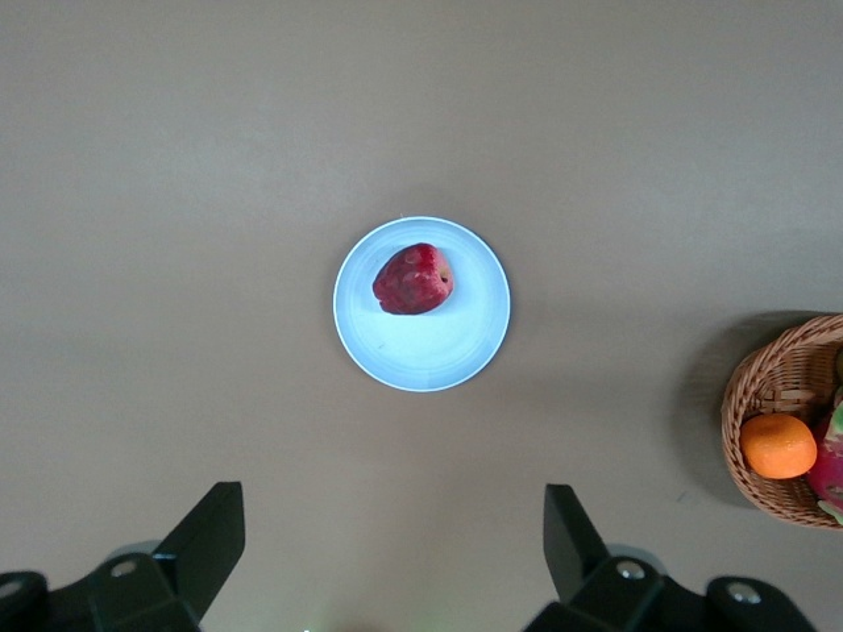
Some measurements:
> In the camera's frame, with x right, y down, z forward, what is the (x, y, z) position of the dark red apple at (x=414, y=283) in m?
-0.012, -0.039, 0.523
